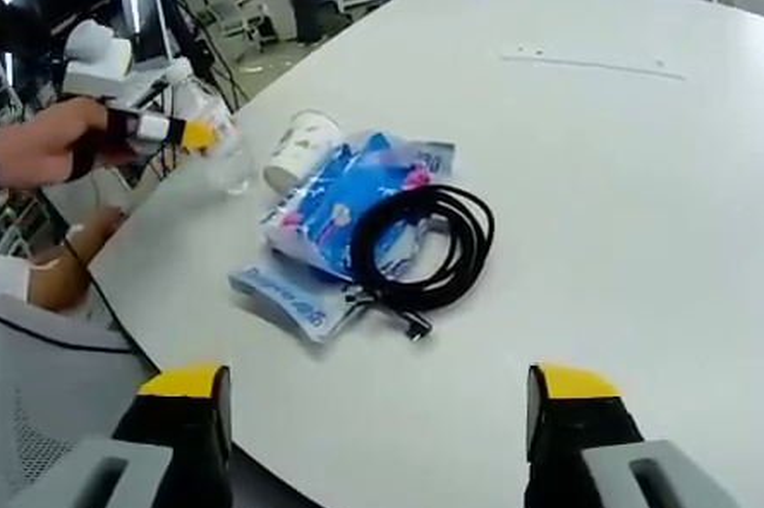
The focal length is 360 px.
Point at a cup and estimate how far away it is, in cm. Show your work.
Location: (304, 146)
Endpoints: (267, 182), (329, 118)
Span in pixels = √((329 - 267)² + (182 - 118)²) = 89 px
Physical span ≈ 9.4 cm
Distance = focal length · physical span / span in pixels = 360 · 9.4 / 89 = 38.0 cm
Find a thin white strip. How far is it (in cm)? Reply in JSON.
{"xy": [593, 67], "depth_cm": 41.5}
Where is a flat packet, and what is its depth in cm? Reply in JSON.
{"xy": [292, 304], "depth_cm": 26.0}
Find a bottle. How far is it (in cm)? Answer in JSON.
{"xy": [225, 160], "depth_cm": 39.0}
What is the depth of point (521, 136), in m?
0.35
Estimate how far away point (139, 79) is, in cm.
57.1
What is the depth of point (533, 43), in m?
0.51
